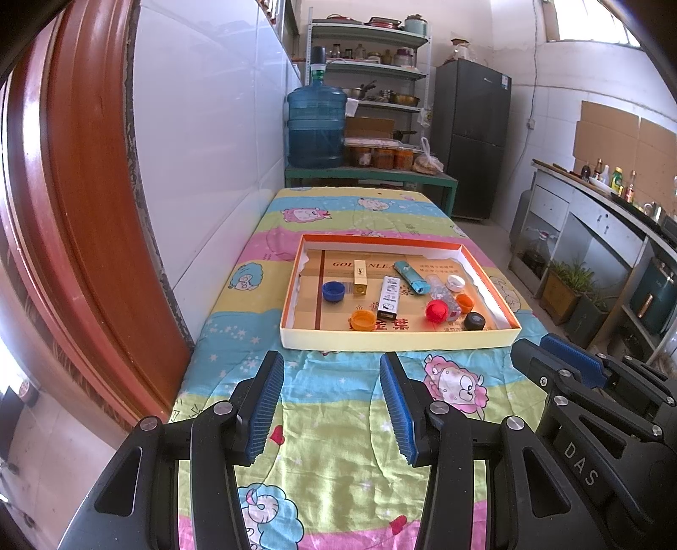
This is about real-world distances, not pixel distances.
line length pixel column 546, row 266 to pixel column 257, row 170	1515 mm
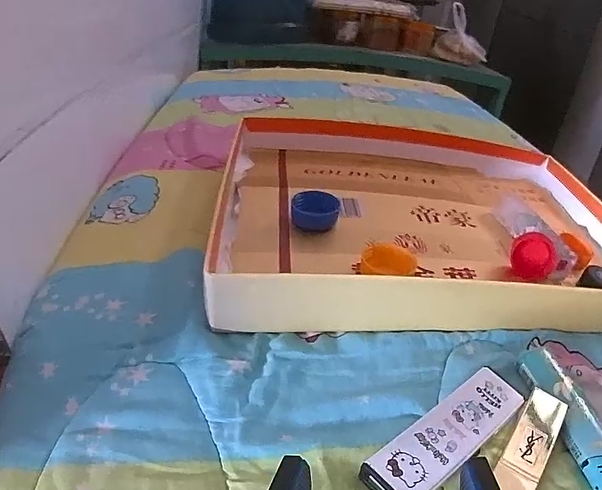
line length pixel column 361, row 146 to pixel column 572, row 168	2294 mm
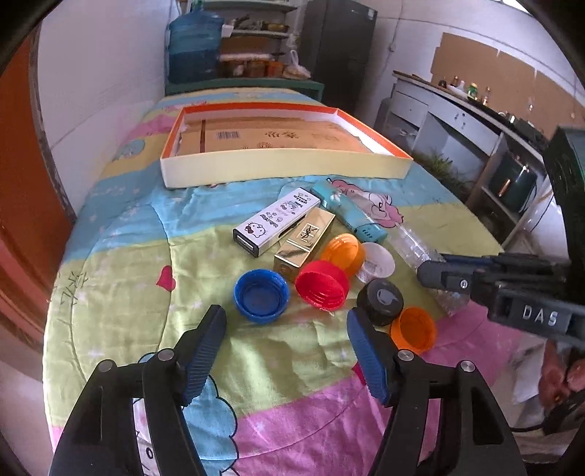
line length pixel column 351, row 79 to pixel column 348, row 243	2431 mm
